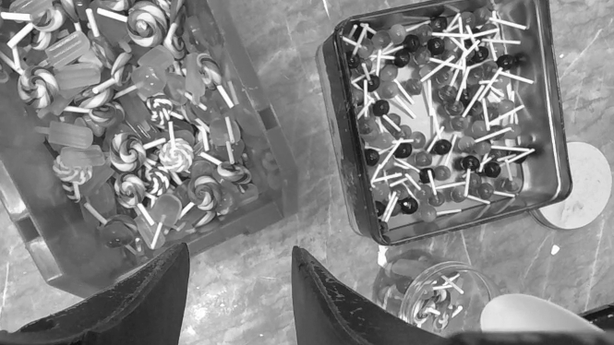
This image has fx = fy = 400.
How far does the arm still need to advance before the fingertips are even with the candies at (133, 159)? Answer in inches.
~4.8 in.

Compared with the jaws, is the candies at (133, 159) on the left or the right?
Left.

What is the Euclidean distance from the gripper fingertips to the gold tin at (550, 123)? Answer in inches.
~12.5 in.

